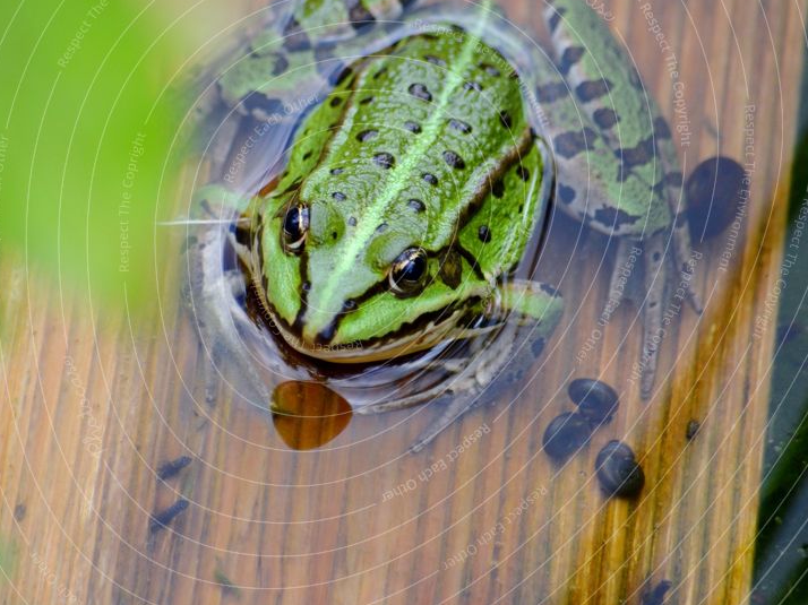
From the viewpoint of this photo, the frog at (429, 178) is 23.7 centimeters away.
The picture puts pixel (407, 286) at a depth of 23.0 centimeters.
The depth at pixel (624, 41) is 25.5 centimeters.
